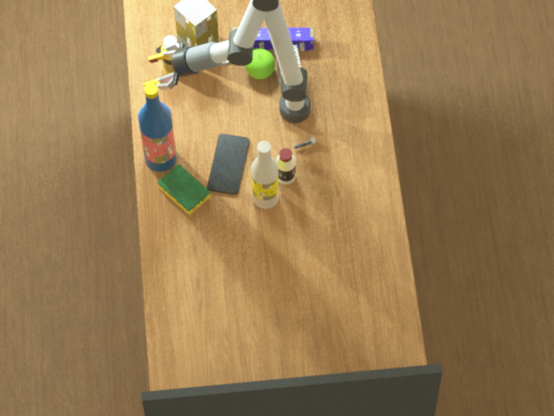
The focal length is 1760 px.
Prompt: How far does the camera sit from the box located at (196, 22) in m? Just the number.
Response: 4.08

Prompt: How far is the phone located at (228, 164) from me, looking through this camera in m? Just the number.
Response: 4.09

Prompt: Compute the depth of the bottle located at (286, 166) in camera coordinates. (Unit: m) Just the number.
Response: 4.01

